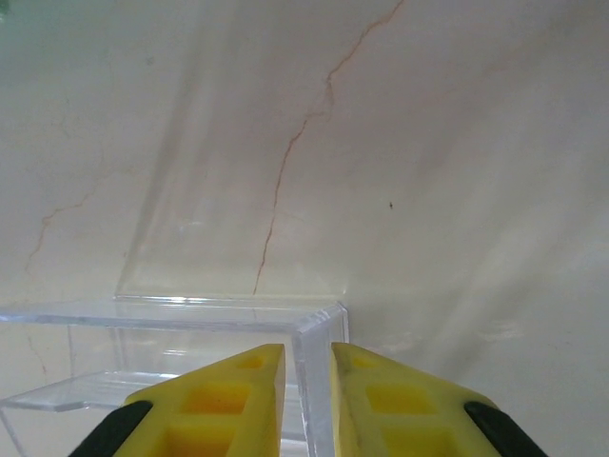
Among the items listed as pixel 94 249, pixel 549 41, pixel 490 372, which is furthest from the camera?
pixel 94 249

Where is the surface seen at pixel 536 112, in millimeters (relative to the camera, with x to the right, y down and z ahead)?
(73, -36, 115)

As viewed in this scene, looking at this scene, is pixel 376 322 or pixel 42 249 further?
pixel 42 249

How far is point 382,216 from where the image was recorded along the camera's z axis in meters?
0.132

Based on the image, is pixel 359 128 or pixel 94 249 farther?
pixel 94 249

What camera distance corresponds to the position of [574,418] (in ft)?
0.430

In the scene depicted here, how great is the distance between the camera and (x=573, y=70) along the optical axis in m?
0.111

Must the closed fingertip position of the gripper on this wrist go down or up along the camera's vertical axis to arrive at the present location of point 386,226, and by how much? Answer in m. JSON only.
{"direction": "up", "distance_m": 0.034}

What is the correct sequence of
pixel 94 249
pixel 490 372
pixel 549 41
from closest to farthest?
1. pixel 549 41
2. pixel 490 372
3. pixel 94 249

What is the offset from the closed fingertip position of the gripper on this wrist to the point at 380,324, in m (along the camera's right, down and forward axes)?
(0.028, 0.002, 0.046)

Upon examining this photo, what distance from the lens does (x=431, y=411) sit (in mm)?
63

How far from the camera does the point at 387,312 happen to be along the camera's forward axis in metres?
0.139

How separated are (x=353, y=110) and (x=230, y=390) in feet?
0.314

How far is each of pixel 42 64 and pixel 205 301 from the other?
11.7 cm

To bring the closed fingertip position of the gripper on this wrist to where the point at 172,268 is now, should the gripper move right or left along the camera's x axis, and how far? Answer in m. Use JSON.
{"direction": "left", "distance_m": 0.056}

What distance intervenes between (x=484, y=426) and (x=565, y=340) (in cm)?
9.4

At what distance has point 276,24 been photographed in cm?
12.7

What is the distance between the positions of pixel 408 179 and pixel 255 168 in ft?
0.181

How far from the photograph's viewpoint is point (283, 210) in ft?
0.459

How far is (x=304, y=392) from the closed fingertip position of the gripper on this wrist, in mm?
64

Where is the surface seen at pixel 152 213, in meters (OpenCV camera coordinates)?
(-0.062, -0.006, 0.153)

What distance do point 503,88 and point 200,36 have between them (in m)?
0.105

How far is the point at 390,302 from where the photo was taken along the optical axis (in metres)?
0.138

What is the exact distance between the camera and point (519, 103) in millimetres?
116

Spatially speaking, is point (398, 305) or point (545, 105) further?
point (398, 305)

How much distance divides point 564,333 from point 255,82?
0.452ft

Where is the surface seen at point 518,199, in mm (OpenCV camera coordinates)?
(70, -9, 121)
